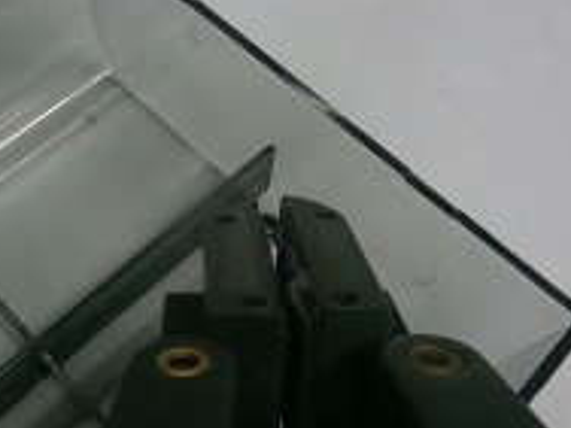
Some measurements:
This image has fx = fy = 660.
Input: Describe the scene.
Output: A dark gripper with two jaws reaches into a clear plastic container with dividers inside. The jaws are nearly closed, with something thin and dark between them. The container sits on a plain pale surface.
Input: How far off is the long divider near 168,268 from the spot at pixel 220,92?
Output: 39 millimetres
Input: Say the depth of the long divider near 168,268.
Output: 140 millimetres
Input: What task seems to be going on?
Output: Reaching into a container, perhaps gripping something thin
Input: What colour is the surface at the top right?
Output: Light grey or white
